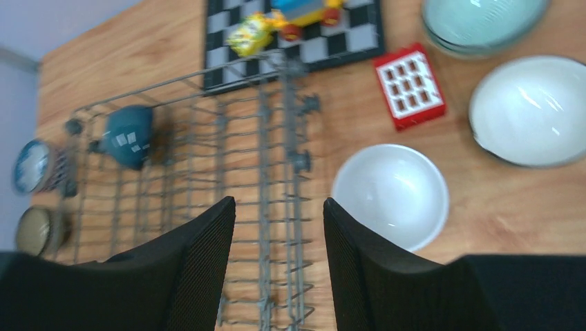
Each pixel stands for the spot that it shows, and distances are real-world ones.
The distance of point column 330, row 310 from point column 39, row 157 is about 69.7 centimetres.
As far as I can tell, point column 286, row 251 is 43.0 centimetres from the camera.
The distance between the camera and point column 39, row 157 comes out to 65.3 centimetres.
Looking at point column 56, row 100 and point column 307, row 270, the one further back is point column 56, row 100.
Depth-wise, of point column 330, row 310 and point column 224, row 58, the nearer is point column 330, row 310.
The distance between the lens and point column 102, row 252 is 58.9 centimetres.
